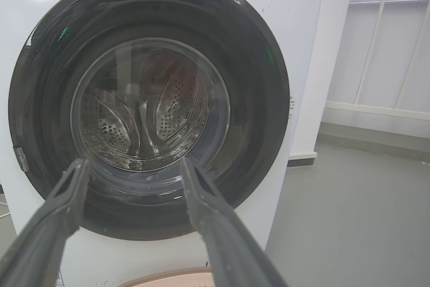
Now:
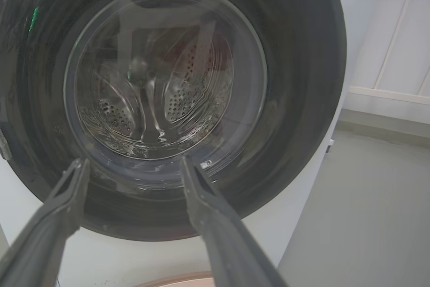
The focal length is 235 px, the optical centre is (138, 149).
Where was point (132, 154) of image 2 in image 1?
[128, 167]
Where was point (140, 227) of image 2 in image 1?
[133, 228]
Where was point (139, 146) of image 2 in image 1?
[134, 161]
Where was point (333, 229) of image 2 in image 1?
[314, 234]
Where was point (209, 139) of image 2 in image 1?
[192, 153]
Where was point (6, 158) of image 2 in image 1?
[24, 170]
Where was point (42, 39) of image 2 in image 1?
[56, 80]
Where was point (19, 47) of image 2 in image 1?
[39, 86]
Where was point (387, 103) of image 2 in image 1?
[367, 117]
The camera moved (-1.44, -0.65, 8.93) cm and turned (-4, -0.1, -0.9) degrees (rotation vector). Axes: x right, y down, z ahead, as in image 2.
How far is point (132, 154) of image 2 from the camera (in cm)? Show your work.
Same point in image 1: (128, 167)
Lens distortion: small
Without the rotation = (128, 167) rotated by (4, 0.1, 0.9) degrees = (128, 150)
Disparity in x = 128 - 132 = -4 px, too small to triangulate
Estimated depth: about 44.1 cm
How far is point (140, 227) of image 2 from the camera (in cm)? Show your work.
Same point in image 1: (133, 228)
Lens distortion: small
Without the rotation = (133, 228) rotated by (4, 0.1, 0.9) degrees = (132, 210)
Disparity in y = 210 - 227 = -17 px
Pixels from centre = 210 - 149 = 61 px
Depth = (focal length * move down - pixels from centre * move ahead) / disparity = (235 * (-0.65) - 61 * 8.93) / (-17) = (-152.75 - 544.73) / (-17) = -697.48 / (-17) = 41.0 cm
